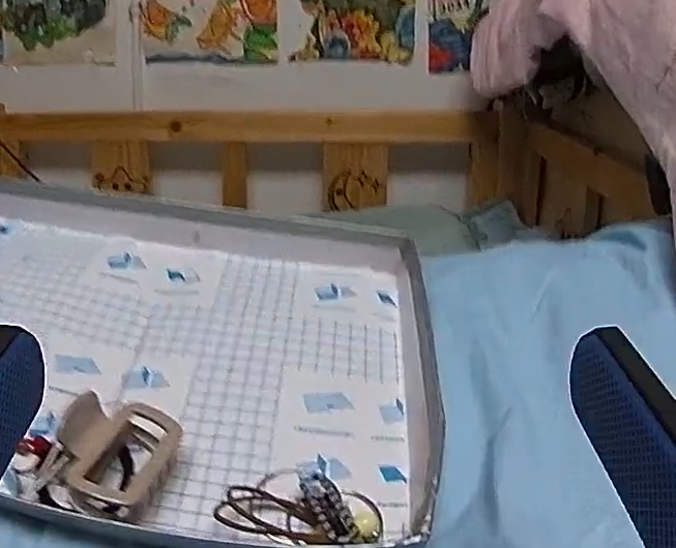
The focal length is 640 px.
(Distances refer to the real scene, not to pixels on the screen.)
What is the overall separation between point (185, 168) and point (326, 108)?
292 millimetres

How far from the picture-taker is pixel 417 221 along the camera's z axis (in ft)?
3.67

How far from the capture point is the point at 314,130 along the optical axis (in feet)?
3.71

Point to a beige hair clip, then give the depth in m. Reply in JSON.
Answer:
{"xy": [116, 445], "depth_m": 0.291}

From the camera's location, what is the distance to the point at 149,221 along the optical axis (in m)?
0.45

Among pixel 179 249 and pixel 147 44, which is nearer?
pixel 179 249

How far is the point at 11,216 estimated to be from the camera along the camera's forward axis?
1.478ft

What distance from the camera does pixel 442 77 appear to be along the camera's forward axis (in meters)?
1.14

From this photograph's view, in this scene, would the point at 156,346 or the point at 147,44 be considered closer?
the point at 156,346

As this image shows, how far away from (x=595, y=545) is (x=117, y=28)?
1.17m

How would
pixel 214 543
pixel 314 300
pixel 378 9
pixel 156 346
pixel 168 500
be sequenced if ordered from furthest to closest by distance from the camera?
pixel 378 9 → pixel 314 300 → pixel 156 346 → pixel 168 500 → pixel 214 543

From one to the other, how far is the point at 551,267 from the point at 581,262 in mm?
26

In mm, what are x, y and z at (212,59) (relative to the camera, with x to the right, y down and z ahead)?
(-235, -399, 1129)

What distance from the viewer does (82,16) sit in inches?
42.90

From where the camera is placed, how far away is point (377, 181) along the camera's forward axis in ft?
3.83

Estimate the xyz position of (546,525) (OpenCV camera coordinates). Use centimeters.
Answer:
(8.7, 11.0, 24.5)

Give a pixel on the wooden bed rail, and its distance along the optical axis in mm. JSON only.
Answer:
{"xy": [235, 135], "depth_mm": 1132}

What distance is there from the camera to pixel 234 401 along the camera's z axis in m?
0.35

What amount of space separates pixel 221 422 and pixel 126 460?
56 millimetres

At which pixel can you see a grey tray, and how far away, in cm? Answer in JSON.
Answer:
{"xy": [416, 333], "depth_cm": 38.7}
